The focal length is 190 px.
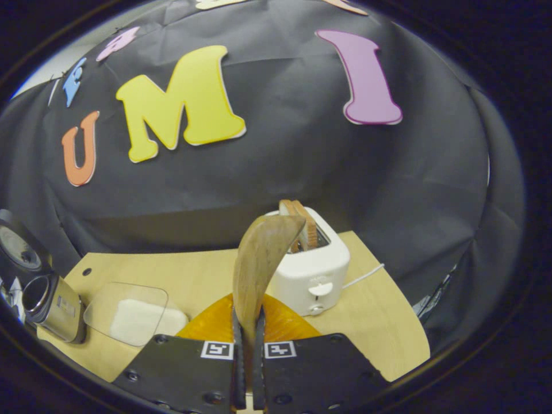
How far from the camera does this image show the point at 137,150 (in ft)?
1.31

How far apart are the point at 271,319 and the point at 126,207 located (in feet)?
2.02

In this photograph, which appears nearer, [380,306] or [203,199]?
[380,306]

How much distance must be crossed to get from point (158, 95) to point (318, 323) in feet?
2.24

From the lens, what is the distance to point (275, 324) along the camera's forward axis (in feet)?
0.28

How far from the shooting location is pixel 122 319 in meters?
0.24

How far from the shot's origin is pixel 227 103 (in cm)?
34.8

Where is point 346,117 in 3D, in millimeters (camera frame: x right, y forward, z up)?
(160, 351, 220)

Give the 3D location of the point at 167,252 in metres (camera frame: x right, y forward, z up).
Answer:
(-0.385, 0.581, -0.182)

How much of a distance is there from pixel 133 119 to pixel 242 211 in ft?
1.41

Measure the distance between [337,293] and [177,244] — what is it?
20.16 inches

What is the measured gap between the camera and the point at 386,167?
16.44 inches

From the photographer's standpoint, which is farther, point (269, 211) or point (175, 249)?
point (175, 249)

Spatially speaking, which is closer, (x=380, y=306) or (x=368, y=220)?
(x=380, y=306)

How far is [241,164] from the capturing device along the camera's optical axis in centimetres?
41.2

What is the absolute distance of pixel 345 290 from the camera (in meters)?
0.36

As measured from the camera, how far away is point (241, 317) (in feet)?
0.28

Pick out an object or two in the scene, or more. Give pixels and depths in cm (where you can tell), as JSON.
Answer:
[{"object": "white toaster", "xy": [314, 275], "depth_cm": 24.5}, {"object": "wooden spoon", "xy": [261, 259], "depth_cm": 9.0}, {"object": "cooker", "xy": [52, 299]}]
